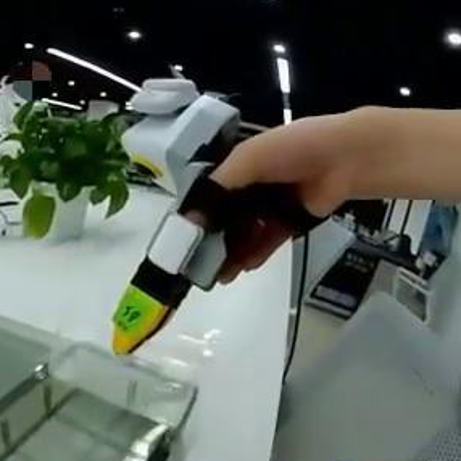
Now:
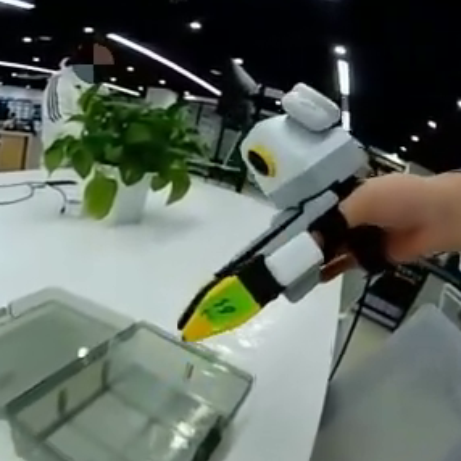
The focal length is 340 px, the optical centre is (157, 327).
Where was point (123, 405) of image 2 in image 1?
[68, 430]
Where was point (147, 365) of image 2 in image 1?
[89, 385]
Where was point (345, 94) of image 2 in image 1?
[286, 91]
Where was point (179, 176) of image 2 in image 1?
[117, 187]
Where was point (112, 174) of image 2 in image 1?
[49, 192]
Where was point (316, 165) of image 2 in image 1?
moved
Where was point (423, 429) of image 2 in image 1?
[384, 422]
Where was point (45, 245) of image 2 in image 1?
out of view
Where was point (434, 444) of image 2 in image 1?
[397, 436]
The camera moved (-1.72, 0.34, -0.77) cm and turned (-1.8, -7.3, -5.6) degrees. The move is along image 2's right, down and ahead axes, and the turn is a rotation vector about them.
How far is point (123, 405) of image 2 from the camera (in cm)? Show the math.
Same point in image 1: (68, 430)
Lens distortion: too large to triangulate
Depth ≈ 28.1 cm
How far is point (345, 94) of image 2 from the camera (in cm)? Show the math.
Same point in image 1: (286, 91)
Lens distortion: too large to triangulate
Depth ≈ 352.7 cm
